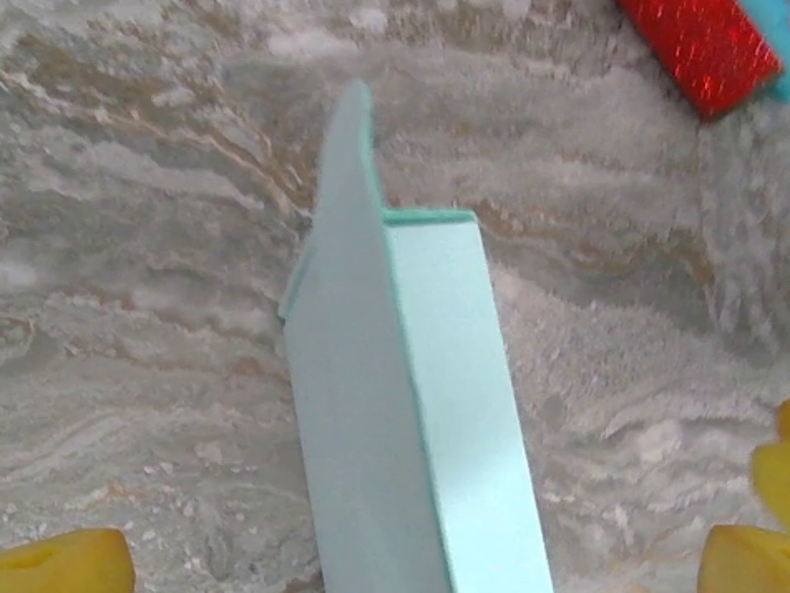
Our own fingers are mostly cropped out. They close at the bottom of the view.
Measure the gap from the fingertips to the pale aqua card box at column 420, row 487.
A: 64 mm
B: 25 mm
C: 102 mm
D: 40 mm
Answer: B: 25 mm
